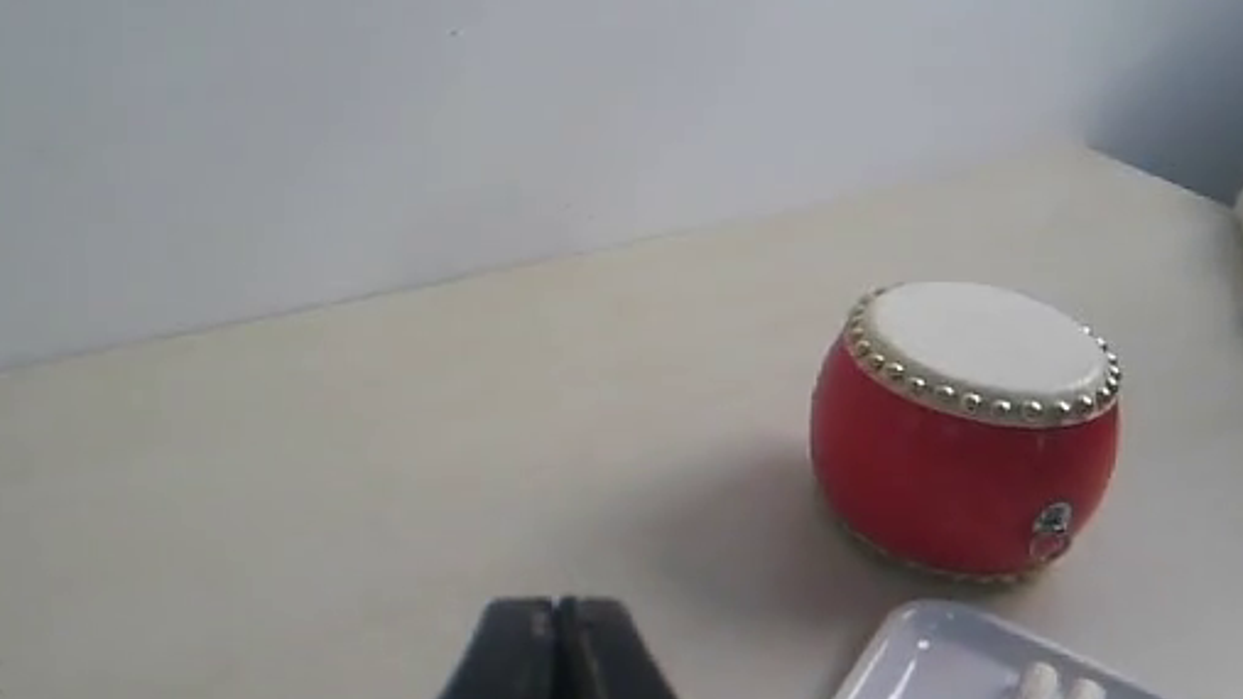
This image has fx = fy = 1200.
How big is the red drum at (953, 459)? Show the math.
Real span ~ 14.0 cm
Endpoints: (918, 565), (1009, 293)
Span in pixels = sqrt((1009 - 918)**2 + (565 - 293)**2) = 287 px
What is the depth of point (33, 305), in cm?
65.6
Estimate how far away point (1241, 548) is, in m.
0.60
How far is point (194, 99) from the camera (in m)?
0.64
